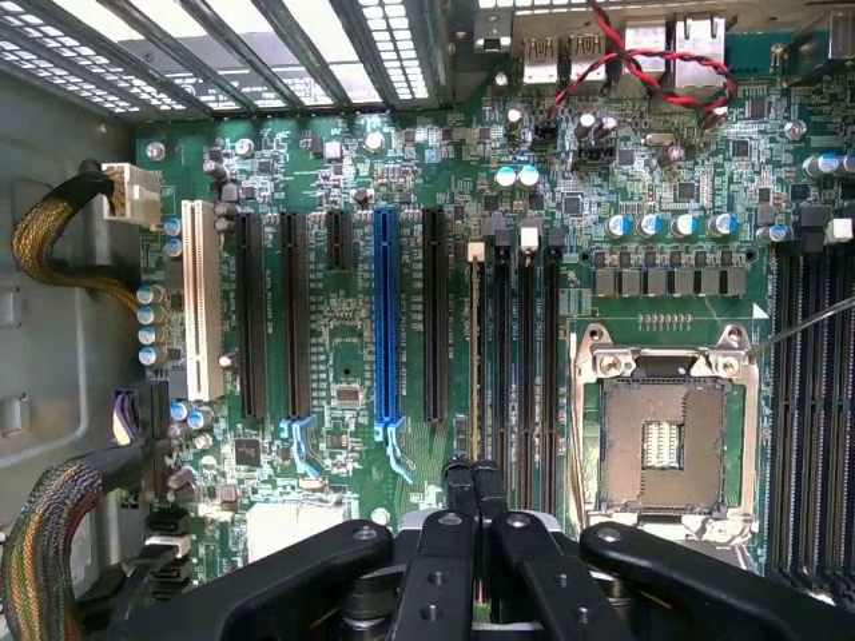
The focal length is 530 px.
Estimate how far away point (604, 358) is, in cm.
21.5
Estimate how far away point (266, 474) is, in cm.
24.0
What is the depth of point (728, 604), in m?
0.08
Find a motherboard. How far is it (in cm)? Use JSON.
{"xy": [384, 294], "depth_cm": 22.1}
